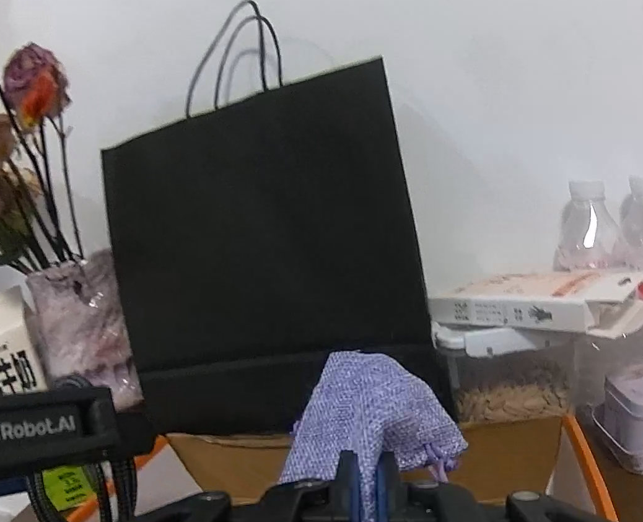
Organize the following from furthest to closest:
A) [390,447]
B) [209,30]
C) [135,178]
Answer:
[209,30] → [135,178] → [390,447]

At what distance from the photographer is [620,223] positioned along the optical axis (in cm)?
36.3

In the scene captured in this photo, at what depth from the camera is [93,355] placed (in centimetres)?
37.4

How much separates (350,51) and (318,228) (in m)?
0.205

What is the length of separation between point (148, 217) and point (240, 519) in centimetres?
31.7

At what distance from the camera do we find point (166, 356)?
1.201 feet

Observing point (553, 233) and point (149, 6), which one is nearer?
point (553, 233)

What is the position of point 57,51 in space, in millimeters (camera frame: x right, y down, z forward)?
(-342, -289, 484)

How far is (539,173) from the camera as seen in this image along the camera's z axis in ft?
1.267

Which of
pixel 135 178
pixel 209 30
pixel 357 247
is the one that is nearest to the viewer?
pixel 357 247

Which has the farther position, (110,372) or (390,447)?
(110,372)

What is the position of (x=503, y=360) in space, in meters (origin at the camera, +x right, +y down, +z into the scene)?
(0.133, 0.070, 0.313)

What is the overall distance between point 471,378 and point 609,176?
0.779ft

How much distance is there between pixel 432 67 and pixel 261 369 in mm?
308

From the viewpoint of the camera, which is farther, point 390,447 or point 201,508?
point 390,447

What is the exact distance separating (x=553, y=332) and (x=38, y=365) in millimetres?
451

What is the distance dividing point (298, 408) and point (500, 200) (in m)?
0.256

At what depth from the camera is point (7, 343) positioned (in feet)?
1.205

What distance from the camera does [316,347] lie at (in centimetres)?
33.2

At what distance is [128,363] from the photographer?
0.388 meters

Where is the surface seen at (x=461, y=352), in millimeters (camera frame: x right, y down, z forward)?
(98, 63, 309)

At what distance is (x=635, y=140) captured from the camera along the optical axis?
35.7 cm

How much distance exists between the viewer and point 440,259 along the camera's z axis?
1.371 feet
